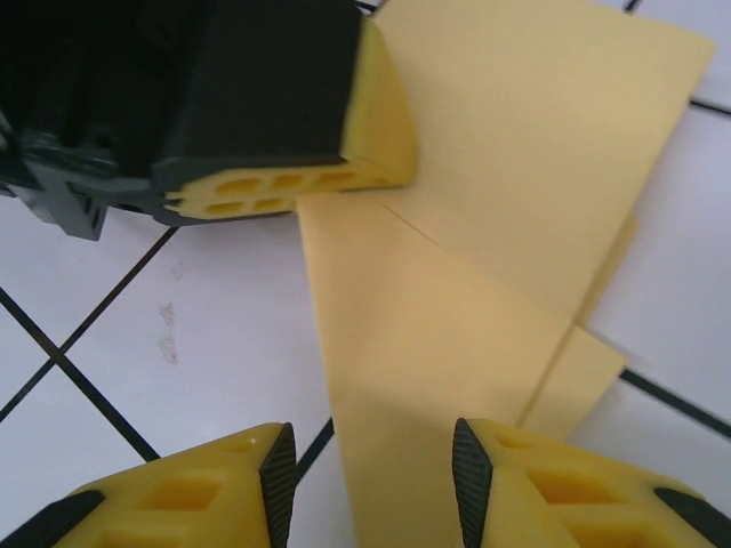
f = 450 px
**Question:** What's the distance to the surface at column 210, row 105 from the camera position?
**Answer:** Relative to the camera, the surface at column 210, row 105 sits at a depth of 82 mm.

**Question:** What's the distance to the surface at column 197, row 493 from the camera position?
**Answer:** Relative to the camera, the surface at column 197, row 493 sits at a depth of 72 mm.

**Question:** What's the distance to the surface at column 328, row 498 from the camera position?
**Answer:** Relative to the camera, the surface at column 328, row 498 sits at a depth of 124 mm.

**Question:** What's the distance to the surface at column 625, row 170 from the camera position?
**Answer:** Relative to the camera, the surface at column 625, row 170 sits at a depth of 126 mm.

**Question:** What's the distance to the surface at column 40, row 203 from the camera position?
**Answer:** Relative to the camera, the surface at column 40, row 203 sits at a depth of 103 mm.

